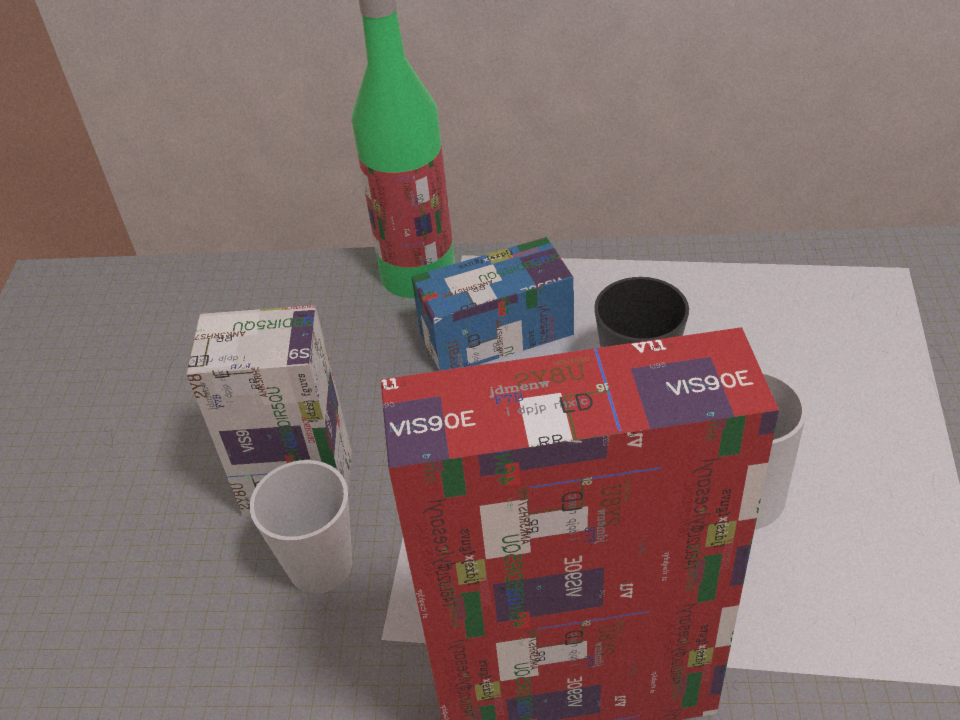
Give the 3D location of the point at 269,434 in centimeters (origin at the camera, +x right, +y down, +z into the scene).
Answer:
(-15.7, 5.6, 78.3)

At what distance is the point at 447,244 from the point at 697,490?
1.742ft

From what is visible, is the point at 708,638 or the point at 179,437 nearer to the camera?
the point at 708,638

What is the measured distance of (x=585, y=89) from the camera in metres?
1.254

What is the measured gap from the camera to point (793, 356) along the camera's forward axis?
93.6 cm

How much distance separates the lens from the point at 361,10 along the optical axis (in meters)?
0.841

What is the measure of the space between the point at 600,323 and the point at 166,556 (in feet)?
1.295

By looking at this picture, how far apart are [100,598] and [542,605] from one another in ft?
1.325

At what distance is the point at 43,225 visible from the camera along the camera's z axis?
2.180 m

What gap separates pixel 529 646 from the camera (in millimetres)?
612

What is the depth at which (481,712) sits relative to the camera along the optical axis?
664 mm

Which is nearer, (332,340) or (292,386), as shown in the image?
(292,386)

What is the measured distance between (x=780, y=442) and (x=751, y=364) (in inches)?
9.91

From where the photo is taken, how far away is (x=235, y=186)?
1.372m

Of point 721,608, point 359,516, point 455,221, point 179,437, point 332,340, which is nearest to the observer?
point 721,608

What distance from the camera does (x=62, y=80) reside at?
8.498 ft

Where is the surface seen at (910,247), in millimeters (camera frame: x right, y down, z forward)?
(422, -110, 1026)
